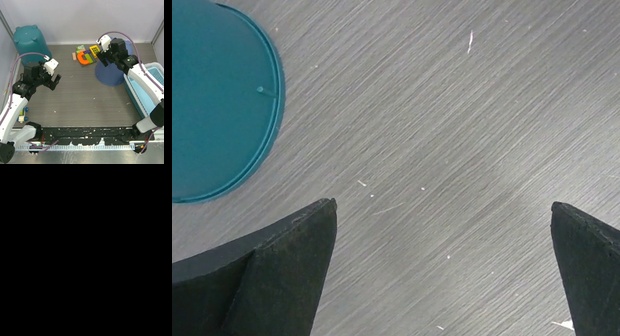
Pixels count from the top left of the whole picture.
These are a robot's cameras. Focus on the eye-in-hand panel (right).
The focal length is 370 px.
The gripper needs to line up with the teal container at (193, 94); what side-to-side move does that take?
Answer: left 21.8 centimeters
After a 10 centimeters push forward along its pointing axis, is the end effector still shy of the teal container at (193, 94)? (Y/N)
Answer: Y
